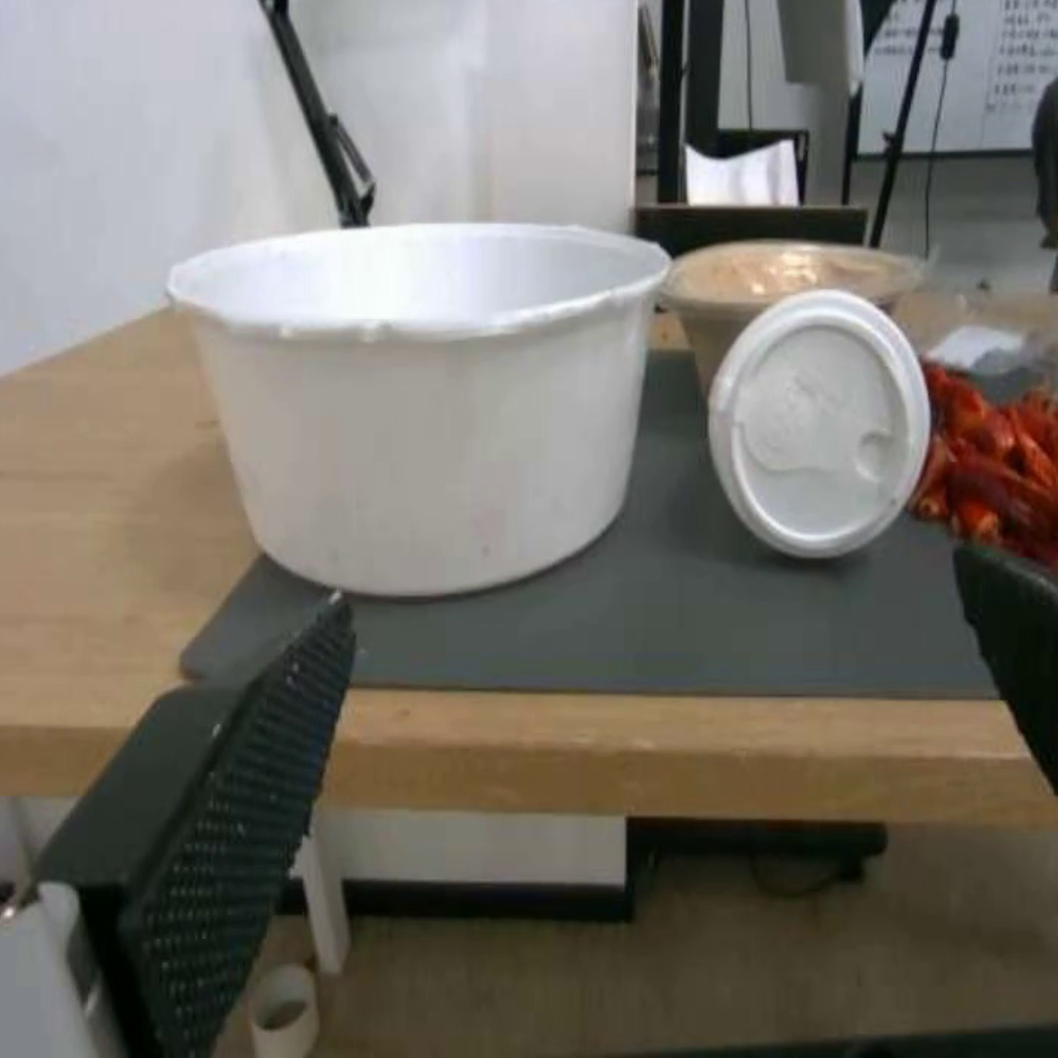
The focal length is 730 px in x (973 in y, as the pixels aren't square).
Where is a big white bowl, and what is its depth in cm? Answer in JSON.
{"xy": [425, 406], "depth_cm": 27.2}
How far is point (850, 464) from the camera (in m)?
0.31
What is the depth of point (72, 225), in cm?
85.6
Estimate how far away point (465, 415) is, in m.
0.28
